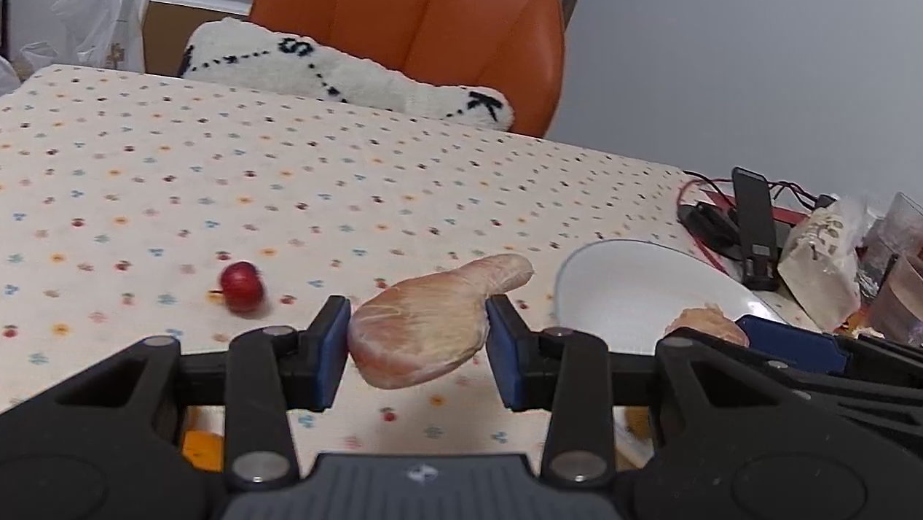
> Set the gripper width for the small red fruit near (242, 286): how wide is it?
Around 0.027m.
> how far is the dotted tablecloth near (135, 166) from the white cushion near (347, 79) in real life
Around 0.434m.
